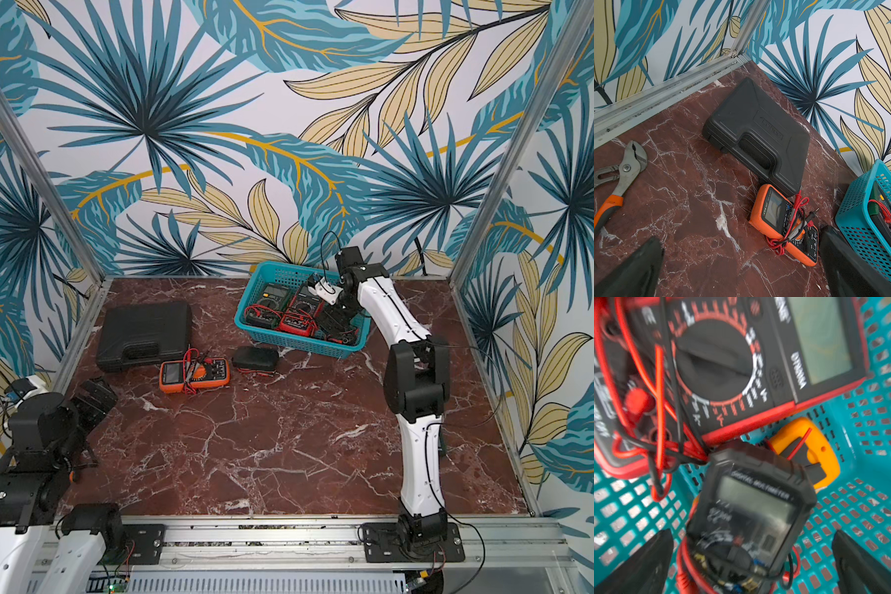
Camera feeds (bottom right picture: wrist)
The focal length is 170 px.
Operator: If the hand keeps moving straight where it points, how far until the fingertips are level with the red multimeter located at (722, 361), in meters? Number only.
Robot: 0.041
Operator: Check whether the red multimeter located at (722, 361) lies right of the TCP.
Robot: no
